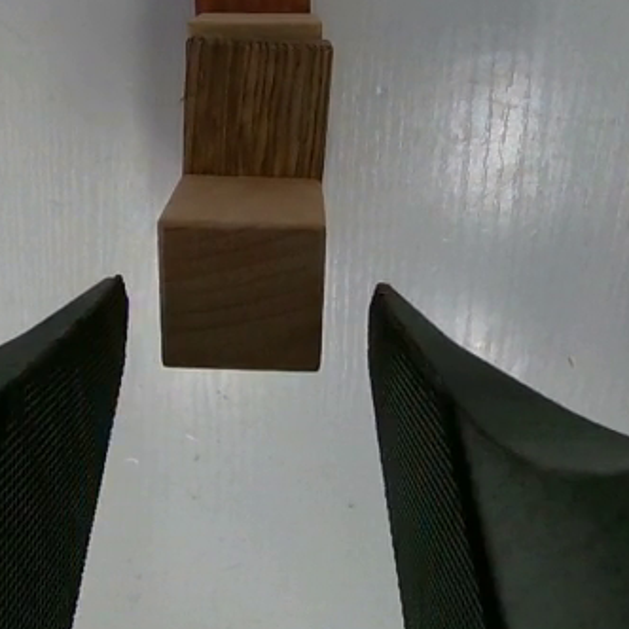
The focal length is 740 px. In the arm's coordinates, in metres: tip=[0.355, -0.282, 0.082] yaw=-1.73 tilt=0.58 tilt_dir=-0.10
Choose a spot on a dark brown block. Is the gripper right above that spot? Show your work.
Dark brown block: pixel (252, 93)
Where the gripper would land: (244, 295)
Offset right in the picture ~ 0.000 m
Offset up in the picture ~ 0.038 m
Picture right, in the arm's axes = (cos(yaw), sin(yaw)) = (cos(-1.73), sin(-1.73)) = (-0.159, -0.987)
Picture up, in the arm's axes = (-sin(yaw), cos(yaw)) = (0.987, -0.159)
Move = offset right * picture right + offset up * picture up = 0.000 * (-0.159, -0.987) + 0.038 * (0.987, -0.159) = (0.038, -0.006) m
New position = tip + move = (0.355, -0.282) + (0.038, -0.006) = (0.393, -0.288) m
Length of the move = sqrt(0.038**2 + (-0.006)**2) = 0.038 m
Lined up (within 0.02 m)? 0.038 >= 0.02, so no
